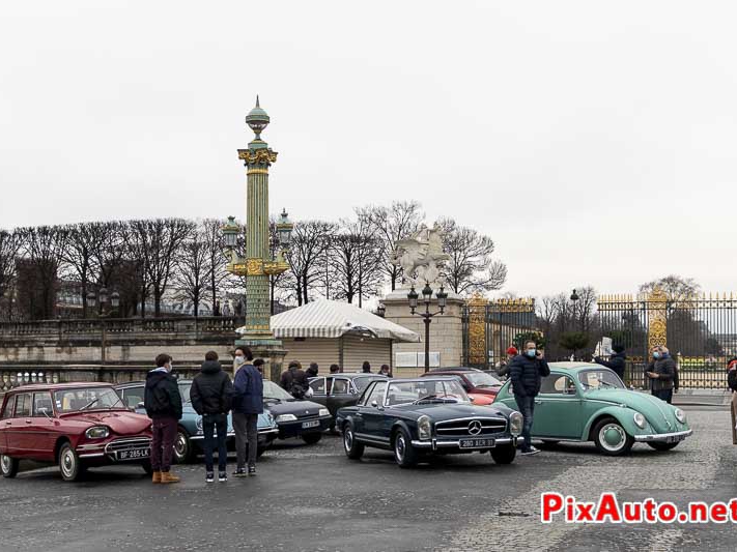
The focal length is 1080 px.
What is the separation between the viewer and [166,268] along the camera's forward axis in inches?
3021

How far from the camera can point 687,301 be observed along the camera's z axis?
38987mm

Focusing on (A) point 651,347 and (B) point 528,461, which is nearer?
(B) point 528,461

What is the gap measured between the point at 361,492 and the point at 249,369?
2837 millimetres

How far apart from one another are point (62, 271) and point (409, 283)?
43112 millimetres

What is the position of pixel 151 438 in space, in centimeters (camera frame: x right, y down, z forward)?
(-302, 227, 1505)

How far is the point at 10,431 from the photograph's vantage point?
16.2m

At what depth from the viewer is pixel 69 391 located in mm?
15888

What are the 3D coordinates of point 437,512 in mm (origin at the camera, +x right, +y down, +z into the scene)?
(717, 2441, 11116)

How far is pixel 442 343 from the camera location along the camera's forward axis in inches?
1700

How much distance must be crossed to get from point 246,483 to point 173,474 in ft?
5.05

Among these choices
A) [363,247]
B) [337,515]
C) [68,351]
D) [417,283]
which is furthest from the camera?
[363,247]

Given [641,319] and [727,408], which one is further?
[641,319]

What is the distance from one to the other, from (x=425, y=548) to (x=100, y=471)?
8.87 metres

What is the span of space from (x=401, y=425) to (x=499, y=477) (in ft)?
6.63

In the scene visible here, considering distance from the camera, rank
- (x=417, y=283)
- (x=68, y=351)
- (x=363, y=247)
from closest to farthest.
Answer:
(x=417, y=283) < (x=68, y=351) < (x=363, y=247)

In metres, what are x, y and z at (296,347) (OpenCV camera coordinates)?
(-2.53, 2.53, 38.10)

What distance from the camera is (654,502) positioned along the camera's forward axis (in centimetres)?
1126

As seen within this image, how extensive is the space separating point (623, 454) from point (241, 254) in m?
57.6

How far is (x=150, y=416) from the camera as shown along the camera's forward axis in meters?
14.6

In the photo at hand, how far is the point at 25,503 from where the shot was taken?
1297cm

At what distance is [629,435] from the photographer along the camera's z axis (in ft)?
54.6

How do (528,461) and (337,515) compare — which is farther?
(528,461)
